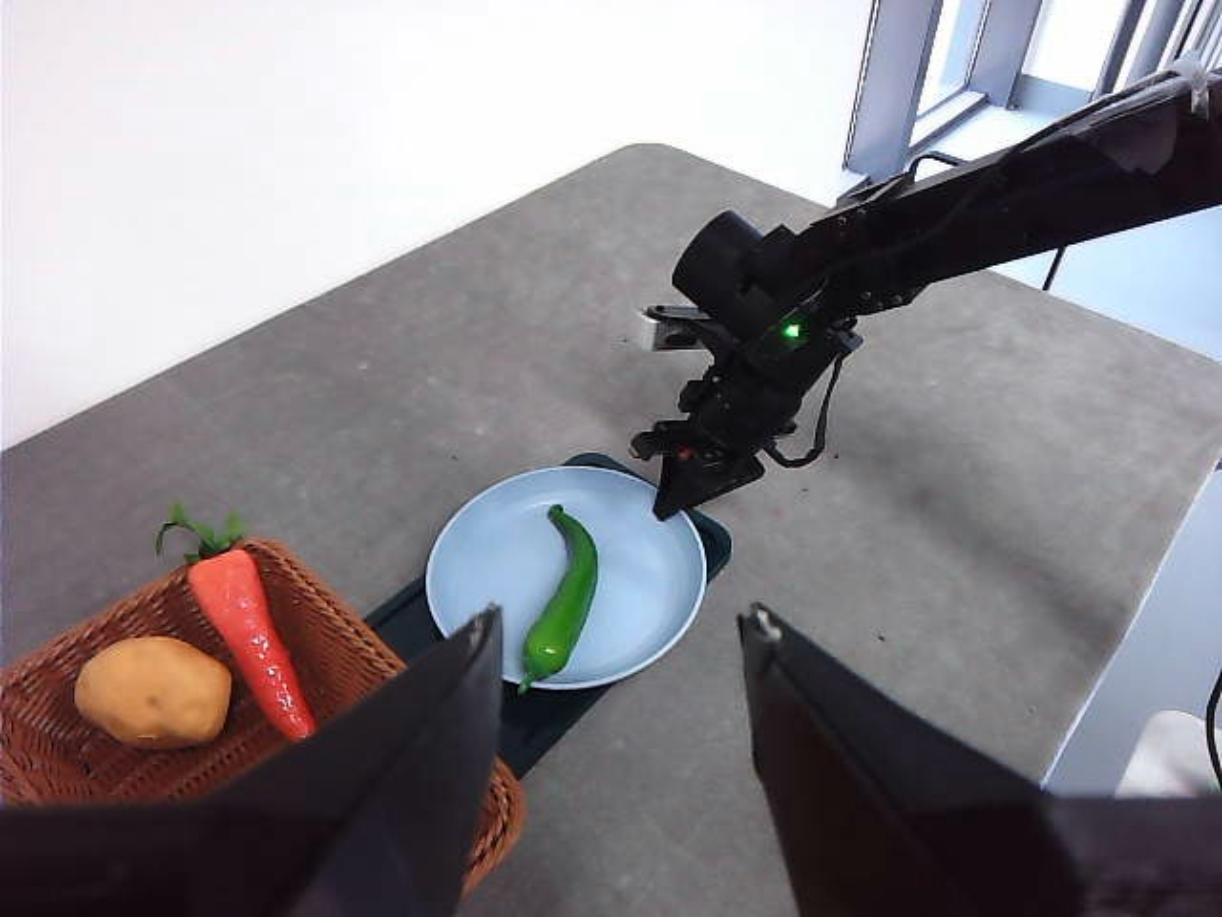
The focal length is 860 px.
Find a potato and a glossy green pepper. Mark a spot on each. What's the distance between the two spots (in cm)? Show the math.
Potato: pixel (155, 692), depth: about 50.2 cm
Glossy green pepper: pixel (554, 635), depth: about 57.6 cm
Gap across the image: about 22.4 cm
Depth gap = 57.6 - 50.2 = 7.4 cm
Total distance = sqrt(gap across the image^2 + depth gap^2) = sqrt(22.4^2 + 7.4^2) = 23.6 cm
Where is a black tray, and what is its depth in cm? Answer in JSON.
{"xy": [537, 717], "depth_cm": 56.4}
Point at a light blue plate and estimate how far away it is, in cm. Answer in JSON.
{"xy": [499, 553], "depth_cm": 66.2}
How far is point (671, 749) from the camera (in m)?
0.55
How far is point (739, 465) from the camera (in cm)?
63.6
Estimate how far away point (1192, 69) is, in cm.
38.0
